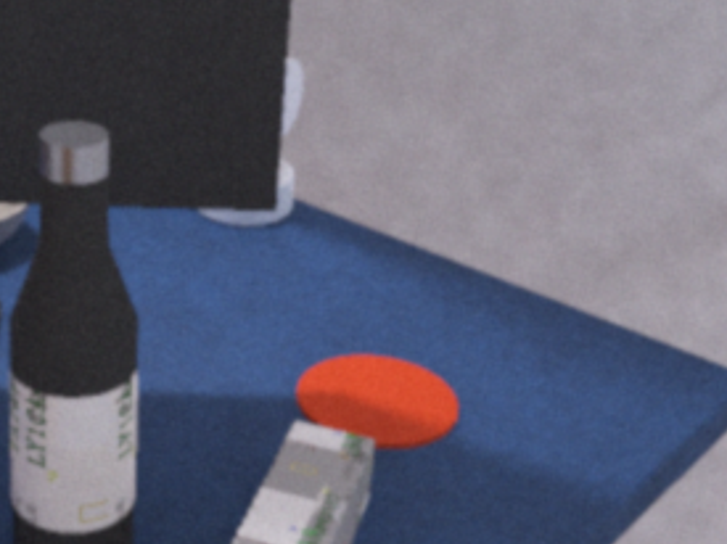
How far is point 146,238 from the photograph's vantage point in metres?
1.00

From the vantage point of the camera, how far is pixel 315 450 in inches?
28.19

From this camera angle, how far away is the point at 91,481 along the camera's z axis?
0.62 meters

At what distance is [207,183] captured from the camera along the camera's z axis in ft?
2.57
